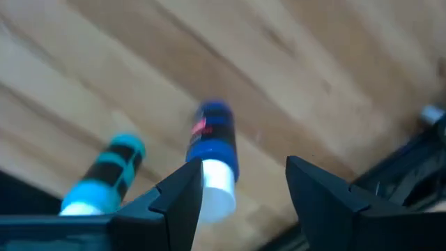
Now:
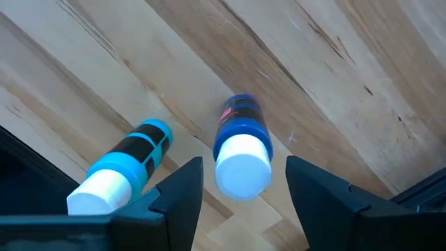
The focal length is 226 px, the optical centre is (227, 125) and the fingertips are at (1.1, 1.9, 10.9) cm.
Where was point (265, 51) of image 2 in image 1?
[220, 59]
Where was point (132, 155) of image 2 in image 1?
[102, 181]
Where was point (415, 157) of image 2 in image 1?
[375, 140]
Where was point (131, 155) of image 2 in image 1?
[102, 181]
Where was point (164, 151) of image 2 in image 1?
[137, 165]
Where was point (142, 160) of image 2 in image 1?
[113, 183]
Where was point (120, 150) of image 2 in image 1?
[91, 177]
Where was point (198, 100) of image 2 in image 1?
[163, 111]
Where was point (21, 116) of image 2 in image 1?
out of view
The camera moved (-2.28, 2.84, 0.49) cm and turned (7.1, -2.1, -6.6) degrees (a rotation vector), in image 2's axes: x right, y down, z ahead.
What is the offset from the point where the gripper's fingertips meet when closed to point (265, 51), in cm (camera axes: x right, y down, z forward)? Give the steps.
In image 1: (220, 59)
Lens distortion: small
With the camera's turn undone = (220, 59) rotated by (-7.1, 2.1, 6.6) degrees = (234, 89)
Shift in y = 89 − 51 = 38 px
Pixels from centre = 89 − 125 = -36 px
Depth = (focal length × move down − pixels from centre × move ahead) / shift = (226 × 2.84 − (-36) × 0.49) / 38 = (641.84 − (-17.64)) / 38 = 659.48 / 38 = 17.4 cm
Right of the camera = (x − centre x) × depth / focal length = (265 − 227) × 17.4 / 226 = 2.9 cm
Down from the camera = (y − centre y) × depth / focal length = (51 − 125) × 17.4 / 226 = -5.7 cm
Offset = (right, down, depth) − fingertips = (2.9, -5.7, 17.4) − (1.1, 1.9, 10.9) = (1.8, -7.6, 6.5) cm
Between the fingers? no
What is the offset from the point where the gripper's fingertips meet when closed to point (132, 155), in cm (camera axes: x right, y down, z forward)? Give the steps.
In image 1: (102, 181)
Lens distortion: small
With the camera's turn undone = (102, 181) rotated by (-7.1, 2.1, 6.6) degrees = (101, 196)
Shift in y = 196 − 155 = 41 px
Pixels from centre = 196 − 125 = 71 px
Depth = (focal length × move down − pixels from centre × move ahead) / shift = (226 × 2.84 − 71 × 0.49) / 41 = (641.84 − 34.79) / 41 = 607.05 / 41 = 14.8 cm
Right of the camera = (x − centre x) × depth / focal length = (132 − 227) × 14.8 / 226 = -6.2 cm
Down from the camera = (y − centre y) × depth / focal length = (155 − 125) × 14.8 / 226 = 2.0 cm
Offset = (right, down, depth) − fingertips = (-6.2, 2.0, 14.8) − (1.1, 1.9, 10.9) = (-7.3, 0.1, 3.9) cm
Between the fingers? no
